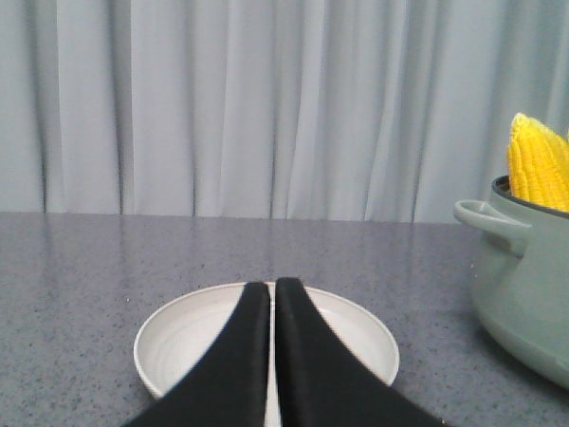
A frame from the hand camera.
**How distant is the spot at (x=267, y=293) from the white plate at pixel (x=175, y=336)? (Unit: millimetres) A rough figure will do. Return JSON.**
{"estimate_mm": 303}

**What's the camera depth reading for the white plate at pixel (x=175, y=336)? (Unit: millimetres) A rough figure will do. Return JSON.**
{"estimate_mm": 389}

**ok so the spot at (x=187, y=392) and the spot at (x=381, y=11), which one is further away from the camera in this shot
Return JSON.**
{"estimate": "spot at (x=381, y=11)"}

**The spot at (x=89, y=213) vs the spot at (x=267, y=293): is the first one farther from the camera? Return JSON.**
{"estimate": true}

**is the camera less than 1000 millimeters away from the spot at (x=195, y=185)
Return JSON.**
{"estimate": true}

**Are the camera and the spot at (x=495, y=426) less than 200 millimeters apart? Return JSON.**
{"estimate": false}

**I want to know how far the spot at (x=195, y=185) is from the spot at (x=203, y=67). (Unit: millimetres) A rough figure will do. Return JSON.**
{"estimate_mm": 190}

